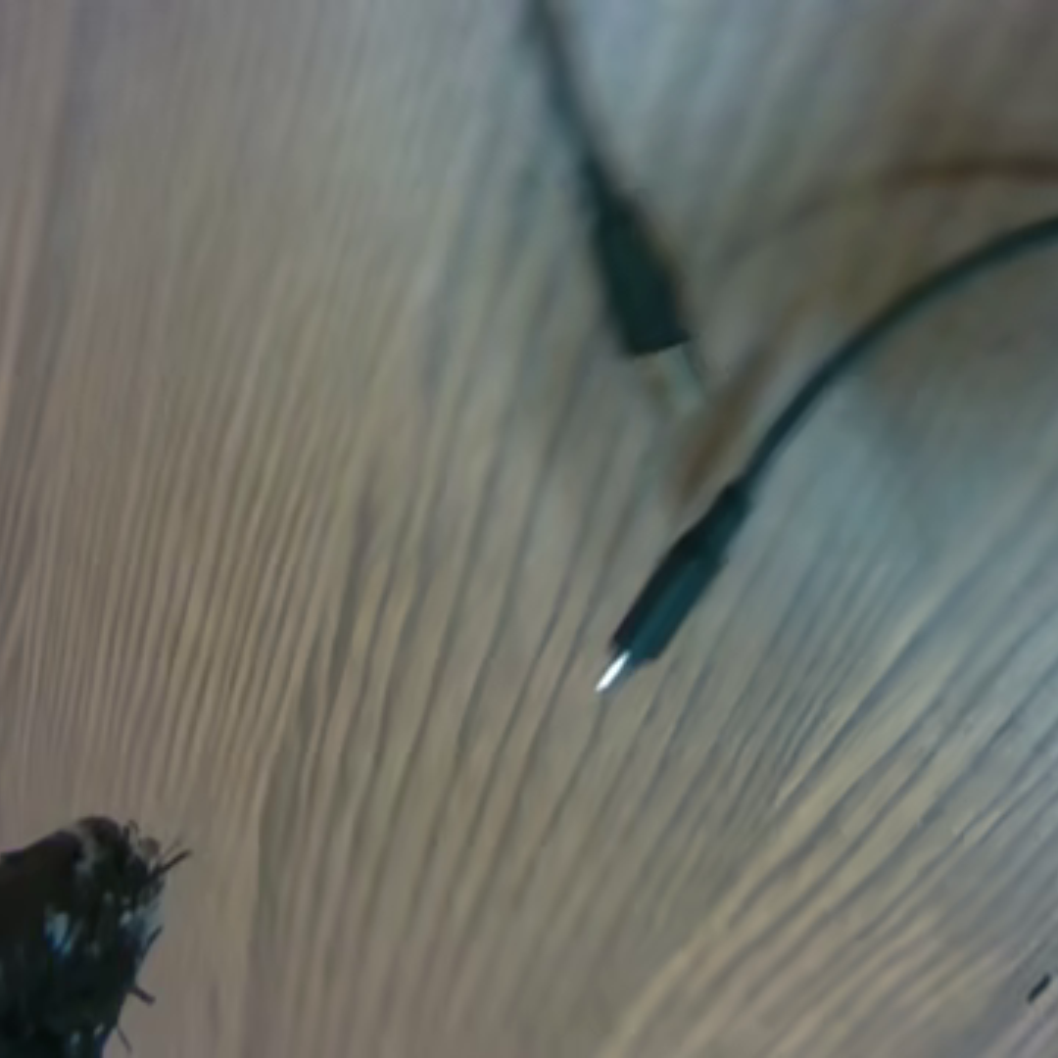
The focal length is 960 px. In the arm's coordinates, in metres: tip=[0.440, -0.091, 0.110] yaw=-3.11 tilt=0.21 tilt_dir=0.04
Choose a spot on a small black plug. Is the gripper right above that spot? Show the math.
Small black plug: pixel (689, 568)
Going straight down, the gripper lands at: (744, 466)
Offset right in the image ≈ -0.011 m
Offset up in the image ≈ -0.025 m
Image right, in the arm's axes = (cos(yaw), sin(yaw)) = (cos(-3.11), sin(-3.11)) = (-1.000, -0.032)
Image up, in the arm's axes = (-sin(yaw), cos(yaw)) = (0.032, -1.000)
Move = offset right * image right + offset up * image up = -0.011 * (-1.000, -0.032) + (-0.025) * (0.032, -1.000) = (0.010, 0.025) m
Goal = tip + move = (0.440, -0.091) + (0.010, 0.025) = (0.450, -0.066) m
Distance to move = sqrt(0.010^2 + 0.025^2) = 0.027 m
Lined up (within 0.02 m)? 0.027 >= 0.02, so no
